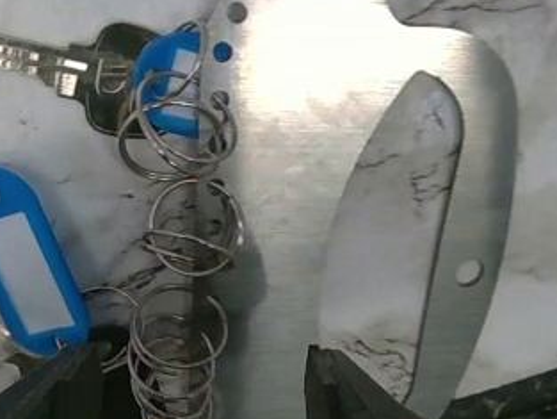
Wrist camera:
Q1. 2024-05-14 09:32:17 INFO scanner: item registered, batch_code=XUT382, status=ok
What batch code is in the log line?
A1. The batch code is XUT382.

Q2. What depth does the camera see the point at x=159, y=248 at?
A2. about 6.7 in

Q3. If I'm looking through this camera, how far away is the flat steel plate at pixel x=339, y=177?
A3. about 6.8 in

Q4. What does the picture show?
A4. A flat metal piece with a large cutout lies on a marble-patterned surface beside metal rings, a key and blue tags, with dark gripper fingers at the bottom edge.

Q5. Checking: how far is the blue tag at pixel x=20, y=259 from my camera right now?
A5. about 6.2 in

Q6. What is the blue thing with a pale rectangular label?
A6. It is a key tag.

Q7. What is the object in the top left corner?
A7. It is a key with a dark head.

